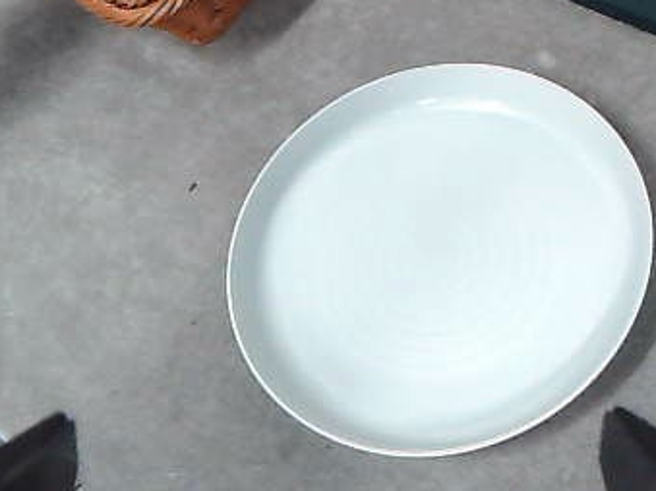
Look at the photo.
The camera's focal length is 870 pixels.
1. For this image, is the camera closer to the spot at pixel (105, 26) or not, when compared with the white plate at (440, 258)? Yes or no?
No
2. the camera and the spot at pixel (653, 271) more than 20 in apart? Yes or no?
No
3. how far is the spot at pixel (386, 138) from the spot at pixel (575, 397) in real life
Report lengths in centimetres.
15.2 cm
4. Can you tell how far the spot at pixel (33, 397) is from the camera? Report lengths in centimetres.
42.8 cm
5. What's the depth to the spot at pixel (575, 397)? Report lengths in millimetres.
339 mm
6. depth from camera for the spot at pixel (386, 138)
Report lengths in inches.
16.5 in
